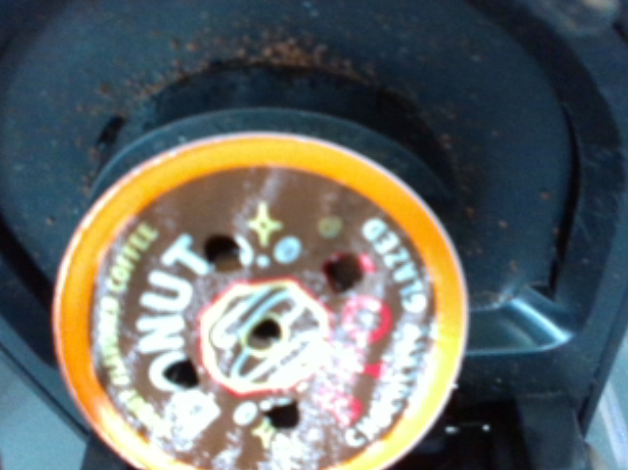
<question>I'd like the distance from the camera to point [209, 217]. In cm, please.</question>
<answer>about 7.6 cm</answer>
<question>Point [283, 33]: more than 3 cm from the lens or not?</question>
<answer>yep</answer>
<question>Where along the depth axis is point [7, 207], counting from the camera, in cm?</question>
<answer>about 10.5 cm</answer>
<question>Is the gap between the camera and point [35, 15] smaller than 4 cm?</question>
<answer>nope</answer>
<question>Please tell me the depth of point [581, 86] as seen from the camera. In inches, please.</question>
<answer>about 3.0 in</answer>
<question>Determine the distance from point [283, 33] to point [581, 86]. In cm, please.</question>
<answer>about 3.8 cm</answer>
